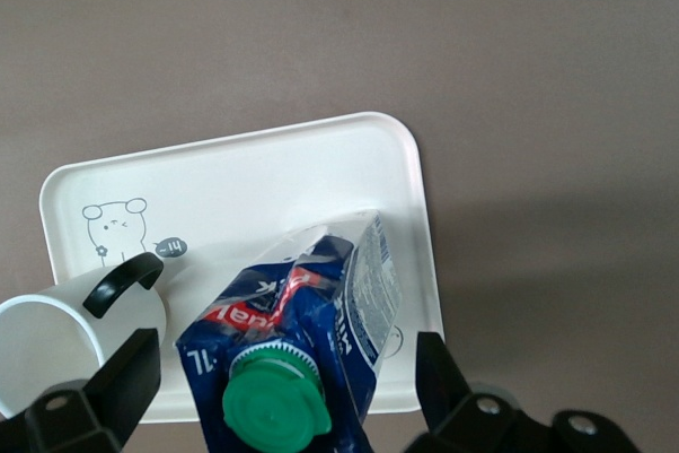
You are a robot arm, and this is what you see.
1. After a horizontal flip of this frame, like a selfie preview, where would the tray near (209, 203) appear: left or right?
right
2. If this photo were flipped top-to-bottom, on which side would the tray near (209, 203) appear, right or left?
left
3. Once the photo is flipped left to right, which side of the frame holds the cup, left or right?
right
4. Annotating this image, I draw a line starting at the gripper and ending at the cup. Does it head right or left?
left
